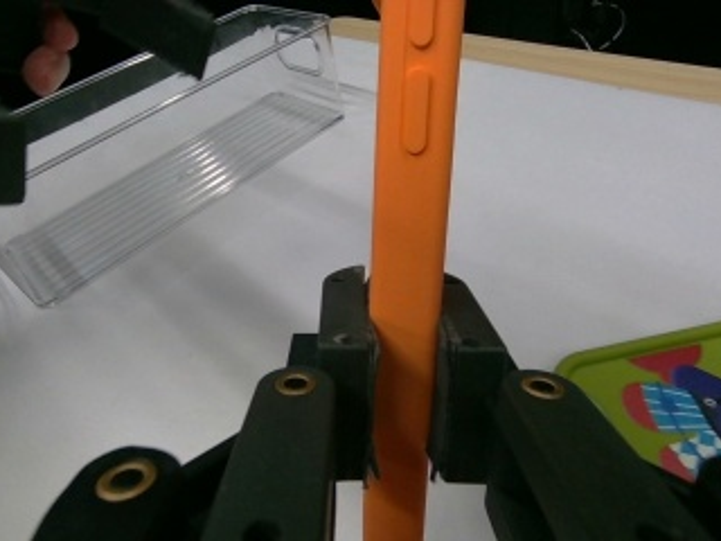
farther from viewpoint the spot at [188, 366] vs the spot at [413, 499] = spot at [188, 366]
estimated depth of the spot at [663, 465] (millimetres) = 158
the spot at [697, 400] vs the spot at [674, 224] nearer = spot at [697, 400]
